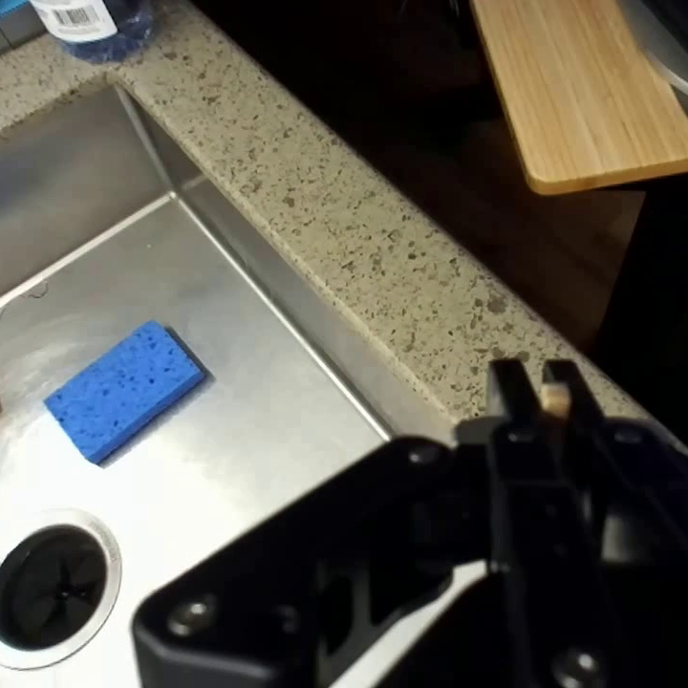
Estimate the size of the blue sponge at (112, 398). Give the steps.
Actual size ≈ 11.0 cm
Edge pixels: (68, 434), (179, 345)
Apparent size = √((179 - 68)² + (434 - 345)²) = 142 px
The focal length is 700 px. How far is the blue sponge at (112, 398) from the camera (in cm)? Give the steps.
Distance = focal length · actual size / apparent size = 700 · 11.0 / 142 = 54.2 cm
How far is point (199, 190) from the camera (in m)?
0.615
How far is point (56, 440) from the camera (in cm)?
57.8
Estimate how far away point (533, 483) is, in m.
0.105
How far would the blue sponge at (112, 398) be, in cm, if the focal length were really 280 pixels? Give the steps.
Distance = focal length · actual size / apparent size = 280 · 11.0 / 142 = 21.7 cm
